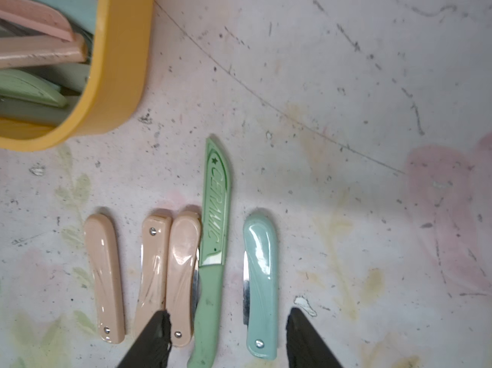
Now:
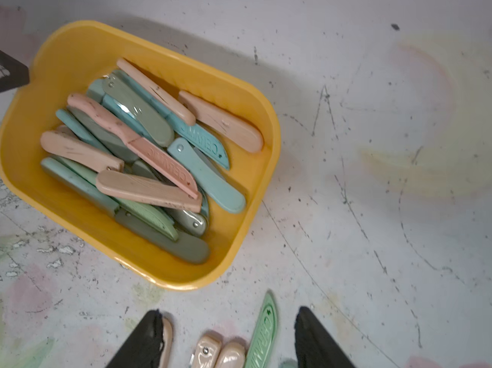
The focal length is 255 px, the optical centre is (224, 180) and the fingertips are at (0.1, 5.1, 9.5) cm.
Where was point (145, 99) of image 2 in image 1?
out of view
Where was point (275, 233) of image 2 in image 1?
[199, 57]
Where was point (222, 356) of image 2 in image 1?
[174, 230]
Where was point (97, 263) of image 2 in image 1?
[8, 182]
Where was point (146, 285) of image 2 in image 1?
[68, 186]
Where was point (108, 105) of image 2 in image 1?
out of view
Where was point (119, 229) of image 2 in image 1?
out of view
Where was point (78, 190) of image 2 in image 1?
out of view
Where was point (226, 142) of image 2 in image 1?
out of view
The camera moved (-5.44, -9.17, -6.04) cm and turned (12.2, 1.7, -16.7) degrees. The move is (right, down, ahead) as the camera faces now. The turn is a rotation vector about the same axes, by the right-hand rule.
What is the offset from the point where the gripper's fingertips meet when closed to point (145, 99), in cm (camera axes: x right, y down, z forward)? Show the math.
In image 1: out of view, so can't triangulate
Depth ≈ 27.4 cm
Right of the camera ≈ -8.5 cm
Down from the camera ≈ -8.1 cm
Offset = (right, down, depth) − fingertips = (-8.5, -8.1, 27.4) − (0.1, 5.1, 9.5) = (-8.6, -13.2, 17.9) cm
If I closed now, would that point be between the fingertips? no
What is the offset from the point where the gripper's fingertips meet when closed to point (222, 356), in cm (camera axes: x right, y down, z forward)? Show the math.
In image 1: (174, 230)
Lens distortion: small, but non-square pixels can throw off triangulation
Depth ≈ 23.2 cm
Right of the camera ≈ -0.1 cm
Down from the camera ≈ 15.0 cm
Offset = (right, down, depth) − fingertips = (-0.1, 15.0, 23.2) − (0.1, 5.1, 9.5) = (-0.2, 9.9, 13.7) cm
If I closed now, would that point be between the fingertips? no
